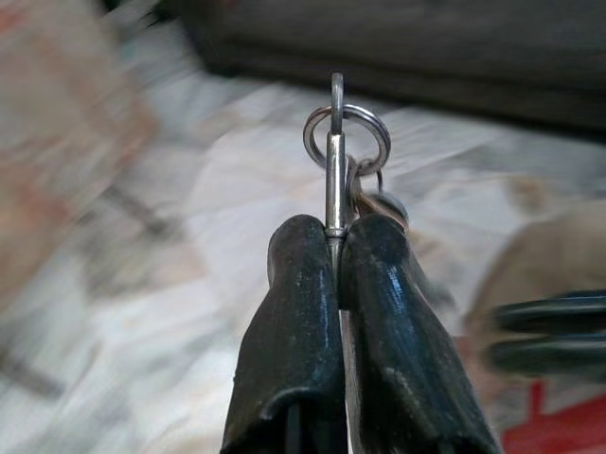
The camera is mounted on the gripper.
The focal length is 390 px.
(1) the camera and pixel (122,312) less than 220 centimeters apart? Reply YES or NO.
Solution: YES.
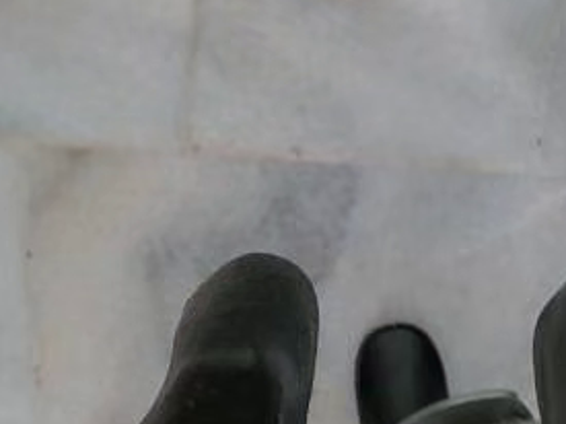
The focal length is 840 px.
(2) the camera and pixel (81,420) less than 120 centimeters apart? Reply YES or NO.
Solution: YES.
